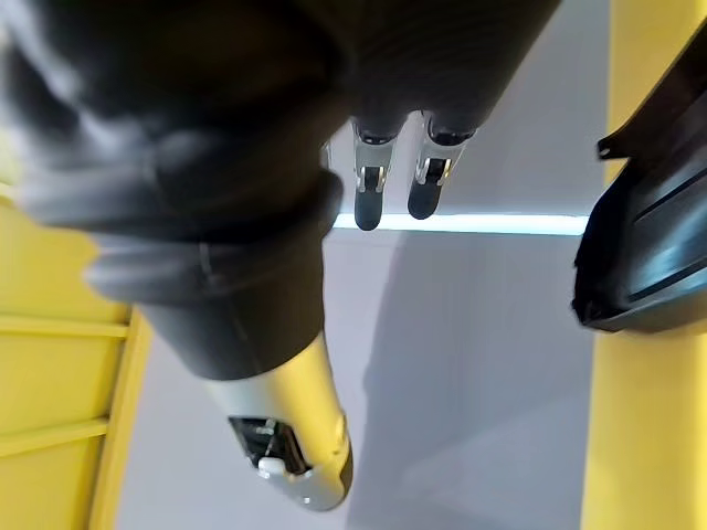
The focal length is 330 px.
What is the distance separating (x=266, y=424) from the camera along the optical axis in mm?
85

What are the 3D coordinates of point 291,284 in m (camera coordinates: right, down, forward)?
(-0.010, 0.001, 0.062)

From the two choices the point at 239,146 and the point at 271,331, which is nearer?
the point at 239,146

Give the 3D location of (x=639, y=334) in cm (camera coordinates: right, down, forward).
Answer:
(17.1, 3.3, 19.3)

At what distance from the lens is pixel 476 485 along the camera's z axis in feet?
1.895

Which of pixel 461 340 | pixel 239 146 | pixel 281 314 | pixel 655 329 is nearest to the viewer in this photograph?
pixel 239 146

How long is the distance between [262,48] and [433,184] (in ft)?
0.449

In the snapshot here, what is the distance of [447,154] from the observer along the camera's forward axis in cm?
14.2

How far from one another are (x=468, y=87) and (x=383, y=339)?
62.9 cm

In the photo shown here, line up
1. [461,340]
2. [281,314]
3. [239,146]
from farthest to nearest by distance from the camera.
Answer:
[461,340] > [281,314] > [239,146]

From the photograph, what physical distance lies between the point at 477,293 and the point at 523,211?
184mm

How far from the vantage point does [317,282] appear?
0.071 metres

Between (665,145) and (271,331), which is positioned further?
(665,145)

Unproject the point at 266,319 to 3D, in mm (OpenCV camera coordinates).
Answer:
(-15, 8, 64)

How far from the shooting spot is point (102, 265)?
5.5 cm

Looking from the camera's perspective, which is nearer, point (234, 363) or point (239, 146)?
point (239, 146)

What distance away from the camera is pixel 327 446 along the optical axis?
0.092 m

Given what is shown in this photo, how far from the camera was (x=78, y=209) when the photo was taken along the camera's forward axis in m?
0.049

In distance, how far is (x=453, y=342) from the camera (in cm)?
64.6

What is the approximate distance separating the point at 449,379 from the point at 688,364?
51.4 cm

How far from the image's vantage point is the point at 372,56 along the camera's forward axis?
58 millimetres

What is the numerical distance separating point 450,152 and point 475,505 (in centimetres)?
64.3

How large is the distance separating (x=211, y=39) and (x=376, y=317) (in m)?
0.665
